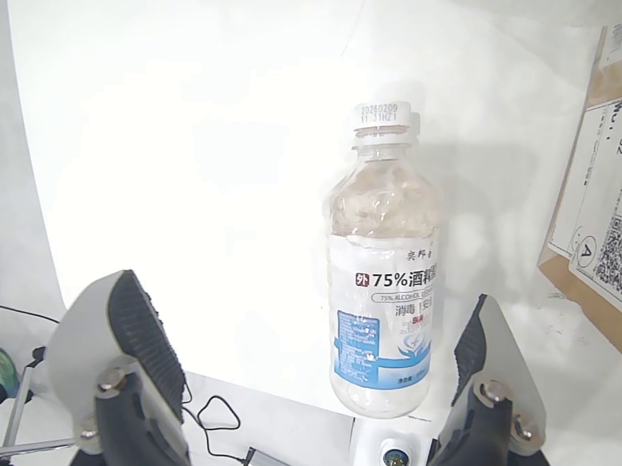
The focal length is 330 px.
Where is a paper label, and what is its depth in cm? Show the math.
Position in the image: (382, 282)
Edge pixels: (329, 313), (431, 312)
Size in the image = √((431 - 329)² + (313 - 312)²) = 102 px
Real size ≈ 5.5 cm
Distance = focal length × real size / size in the image = 330 × 5.5 / 102 = 17.8 cm
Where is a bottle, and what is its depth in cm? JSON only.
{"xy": [382, 209], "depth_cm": 15.4}
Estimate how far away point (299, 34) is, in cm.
18.9
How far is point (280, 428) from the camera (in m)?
1.135
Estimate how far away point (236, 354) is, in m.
0.299
